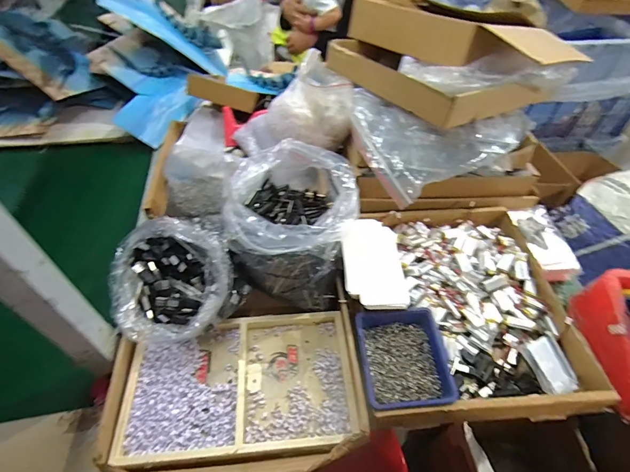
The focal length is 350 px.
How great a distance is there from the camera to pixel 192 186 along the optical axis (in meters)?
0.718

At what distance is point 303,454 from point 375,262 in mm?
297

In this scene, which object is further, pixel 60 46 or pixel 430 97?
pixel 60 46

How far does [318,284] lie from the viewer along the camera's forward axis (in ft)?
1.874

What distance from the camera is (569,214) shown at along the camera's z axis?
1197 mm

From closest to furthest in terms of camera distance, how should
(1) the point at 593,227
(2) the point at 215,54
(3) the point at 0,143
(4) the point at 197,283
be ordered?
(4) the point at 197,283 < (3) the point at 0,143 < (1) the point at 593,227 < (2) the point at 215,54

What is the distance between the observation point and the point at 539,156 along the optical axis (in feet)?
4.315

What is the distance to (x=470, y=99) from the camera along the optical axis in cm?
61.5

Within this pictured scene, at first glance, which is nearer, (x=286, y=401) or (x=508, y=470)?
(x=286, y=401)

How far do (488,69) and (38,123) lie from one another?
3.678ft

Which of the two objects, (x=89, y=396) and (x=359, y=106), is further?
(x=359, y=106)

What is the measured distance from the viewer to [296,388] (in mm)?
526

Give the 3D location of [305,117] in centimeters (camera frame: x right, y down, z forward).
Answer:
(-1.9, -24.4, 72.6)

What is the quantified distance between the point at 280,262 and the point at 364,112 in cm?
37.3

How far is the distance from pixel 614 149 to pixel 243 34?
1.863 metres

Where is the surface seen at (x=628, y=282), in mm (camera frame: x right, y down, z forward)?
(493, 73, 554)

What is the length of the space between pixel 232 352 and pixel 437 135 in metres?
0.535

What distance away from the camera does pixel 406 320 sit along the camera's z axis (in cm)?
56.4

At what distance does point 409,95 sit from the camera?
0.641 meters

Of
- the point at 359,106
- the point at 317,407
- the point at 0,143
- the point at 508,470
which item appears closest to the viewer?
the point at 317,407

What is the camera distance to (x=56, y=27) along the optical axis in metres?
1.026

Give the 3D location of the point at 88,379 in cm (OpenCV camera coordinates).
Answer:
(-33.8, 21.4, 52.5)

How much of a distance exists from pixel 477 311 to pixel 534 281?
0.409 feet
